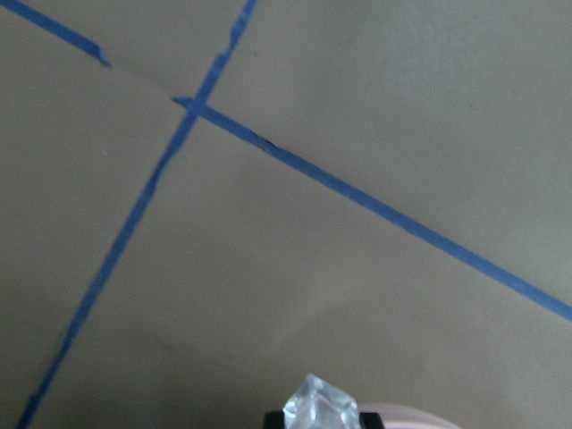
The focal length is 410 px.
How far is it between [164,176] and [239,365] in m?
0.164

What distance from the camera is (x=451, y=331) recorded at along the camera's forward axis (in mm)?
330

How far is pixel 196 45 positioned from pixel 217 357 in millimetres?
251

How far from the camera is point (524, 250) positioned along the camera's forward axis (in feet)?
1.079

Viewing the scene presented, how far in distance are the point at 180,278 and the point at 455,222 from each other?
0.224 meters

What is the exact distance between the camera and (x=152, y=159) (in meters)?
0.331

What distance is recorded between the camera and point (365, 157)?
0.330 meters

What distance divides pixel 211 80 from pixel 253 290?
0.170 metres

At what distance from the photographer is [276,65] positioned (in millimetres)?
328

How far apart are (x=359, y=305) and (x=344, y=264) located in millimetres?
34

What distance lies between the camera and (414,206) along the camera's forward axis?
330mm

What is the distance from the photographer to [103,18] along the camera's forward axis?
32.9 centimetres

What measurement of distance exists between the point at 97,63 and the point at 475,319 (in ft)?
1.195

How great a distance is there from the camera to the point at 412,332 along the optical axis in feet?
1.083

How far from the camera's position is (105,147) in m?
0.330

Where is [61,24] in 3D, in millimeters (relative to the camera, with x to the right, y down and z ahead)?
(-181, -151, 329)

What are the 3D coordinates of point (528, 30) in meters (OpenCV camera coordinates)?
(0.194, -0.147, 0.330)

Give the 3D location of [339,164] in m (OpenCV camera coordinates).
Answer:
(0.042, -0.039, 0.330)
